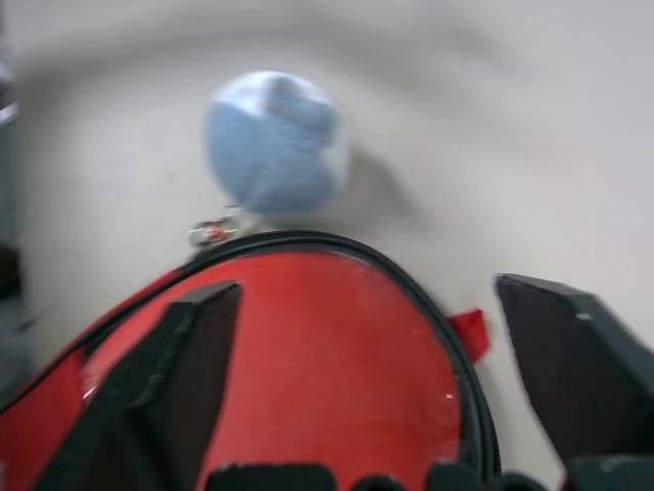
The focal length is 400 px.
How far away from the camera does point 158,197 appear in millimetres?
239

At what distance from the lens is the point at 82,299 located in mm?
206

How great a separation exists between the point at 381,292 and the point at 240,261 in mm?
70

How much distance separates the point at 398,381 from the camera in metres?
0.17

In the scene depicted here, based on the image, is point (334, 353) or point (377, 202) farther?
point (377, 202)

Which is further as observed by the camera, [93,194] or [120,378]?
[93,194]

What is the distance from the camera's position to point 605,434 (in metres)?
0.07

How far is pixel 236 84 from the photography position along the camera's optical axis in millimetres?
188

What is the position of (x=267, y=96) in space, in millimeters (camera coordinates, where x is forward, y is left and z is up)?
(176, 24, 65)

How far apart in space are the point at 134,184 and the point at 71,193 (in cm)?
3.8

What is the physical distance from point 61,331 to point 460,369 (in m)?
0.19

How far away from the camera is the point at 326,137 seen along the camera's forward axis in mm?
180

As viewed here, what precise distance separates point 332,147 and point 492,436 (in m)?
0.14

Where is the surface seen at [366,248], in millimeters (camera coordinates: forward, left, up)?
(208, -23, -1)

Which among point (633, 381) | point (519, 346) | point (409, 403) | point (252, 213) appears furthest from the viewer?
point (252, 213)

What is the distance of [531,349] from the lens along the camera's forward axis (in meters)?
0.09

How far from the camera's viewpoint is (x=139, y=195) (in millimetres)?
240

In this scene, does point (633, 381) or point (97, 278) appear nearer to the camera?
point (633, 381)

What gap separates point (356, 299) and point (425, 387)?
49mm

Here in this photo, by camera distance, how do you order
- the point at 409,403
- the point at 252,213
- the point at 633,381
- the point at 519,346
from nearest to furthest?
the point at 633,381 < the point at 519,346 < the point at 409,403 < the point at 252,213

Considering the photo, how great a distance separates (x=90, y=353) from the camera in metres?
0.17

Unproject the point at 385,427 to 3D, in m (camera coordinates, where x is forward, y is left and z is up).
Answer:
(0.166, -0.026, -0.075)

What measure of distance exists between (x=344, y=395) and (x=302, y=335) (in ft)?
0.10
